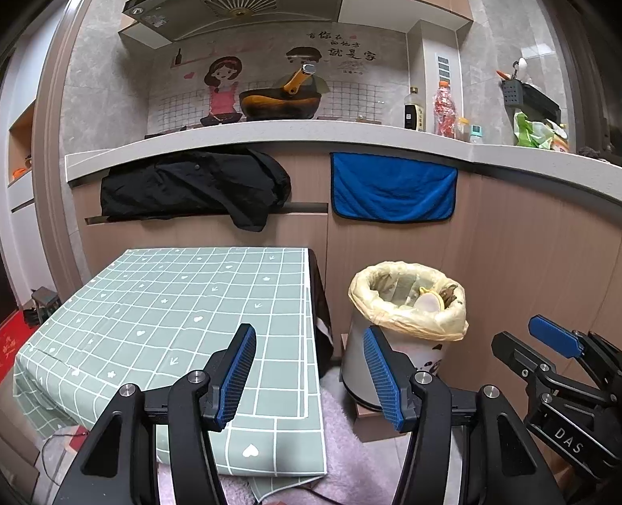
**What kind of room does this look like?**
It looks like a home kitchen.

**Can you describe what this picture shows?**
Black robot grippers with blue pads reach toward a cloth-covered table and a lined bin, in front of a counter with a pan, bottles and hanging cloths.

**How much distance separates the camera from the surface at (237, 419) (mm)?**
Approx. 207 millimetres

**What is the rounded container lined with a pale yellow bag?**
A trash bin

